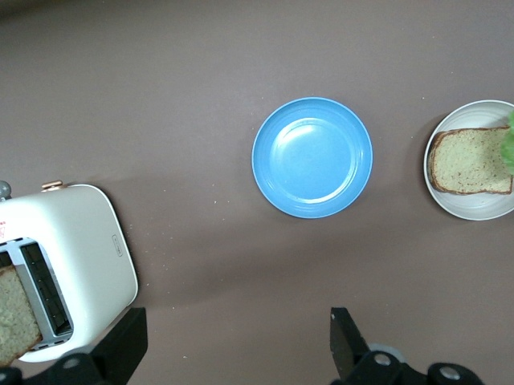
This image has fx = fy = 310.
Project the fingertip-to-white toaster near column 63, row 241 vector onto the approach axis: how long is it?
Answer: Moving straight along its axis, the tool tip reaches the level of the white toaster after 23.3 centimeters.
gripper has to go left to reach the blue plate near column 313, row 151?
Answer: No.
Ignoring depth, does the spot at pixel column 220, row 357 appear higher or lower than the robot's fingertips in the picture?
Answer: In the picture, the spot at pixel column 220, row 357 appears lower than the robot's fingertips.
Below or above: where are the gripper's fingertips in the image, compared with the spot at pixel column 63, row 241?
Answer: In the image, the gripper's fingertips are below the spot at pixel column 63, row 241.
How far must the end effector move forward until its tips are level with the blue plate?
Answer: Along the gripper's pointing direction, the blue plate lies ahead of the fingertips by 37.1 centimeters.
